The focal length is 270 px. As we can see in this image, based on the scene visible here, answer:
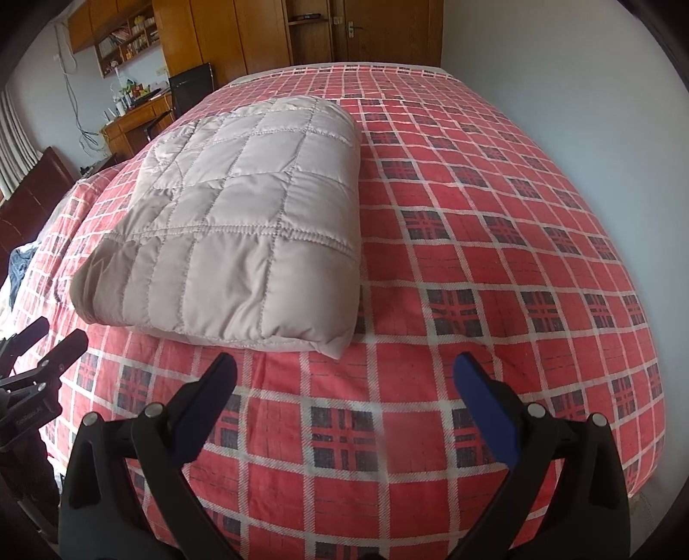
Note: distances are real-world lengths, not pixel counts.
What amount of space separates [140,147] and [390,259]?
10.415ft

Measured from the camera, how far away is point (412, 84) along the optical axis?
1.763ft

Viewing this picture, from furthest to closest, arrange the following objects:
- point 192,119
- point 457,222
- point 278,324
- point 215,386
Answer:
1. point 192,119
2. point 457,222
3. point 278,324
4. point 215,386

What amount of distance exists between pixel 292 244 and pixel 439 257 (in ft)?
0.395

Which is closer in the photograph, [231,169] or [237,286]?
[237,286]

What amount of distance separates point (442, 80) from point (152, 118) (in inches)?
104.05

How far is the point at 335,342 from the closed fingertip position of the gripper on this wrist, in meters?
0.009

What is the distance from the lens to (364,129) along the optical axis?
34.0 centimetres

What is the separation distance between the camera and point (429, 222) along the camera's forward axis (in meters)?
0.219

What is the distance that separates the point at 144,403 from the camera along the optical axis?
138 mm

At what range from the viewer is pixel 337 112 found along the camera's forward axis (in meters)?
0.213

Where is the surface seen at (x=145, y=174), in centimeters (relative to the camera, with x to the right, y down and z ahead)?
(-19.0, -10.3, 18.1)

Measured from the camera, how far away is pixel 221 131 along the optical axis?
0.196 metres

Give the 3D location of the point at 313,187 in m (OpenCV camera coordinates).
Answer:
(-0.019, -0.055, 0.145)

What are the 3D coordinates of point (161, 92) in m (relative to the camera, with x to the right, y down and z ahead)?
(-1.796, -1.848, 1.578)

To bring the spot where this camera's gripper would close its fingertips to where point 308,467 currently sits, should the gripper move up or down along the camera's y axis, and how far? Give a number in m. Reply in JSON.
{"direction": "down", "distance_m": 0.067}

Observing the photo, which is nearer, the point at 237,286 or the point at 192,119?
the point at 237,286

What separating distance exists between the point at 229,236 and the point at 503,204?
256 millimetres

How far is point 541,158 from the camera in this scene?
31.2cm

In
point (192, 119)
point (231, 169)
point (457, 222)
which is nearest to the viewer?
point (231, 169)

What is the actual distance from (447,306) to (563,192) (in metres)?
0.284

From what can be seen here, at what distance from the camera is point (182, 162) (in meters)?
0.178

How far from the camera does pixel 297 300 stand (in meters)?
0.118

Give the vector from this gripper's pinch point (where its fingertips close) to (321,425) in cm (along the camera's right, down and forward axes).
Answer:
(-1.5, 4.5, 0.5)

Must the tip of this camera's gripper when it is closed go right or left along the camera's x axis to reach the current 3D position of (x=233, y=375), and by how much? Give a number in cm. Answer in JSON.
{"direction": "left", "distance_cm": 4.8}

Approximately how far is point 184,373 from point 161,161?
19.2cm

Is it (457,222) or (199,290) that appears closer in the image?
(199,290)
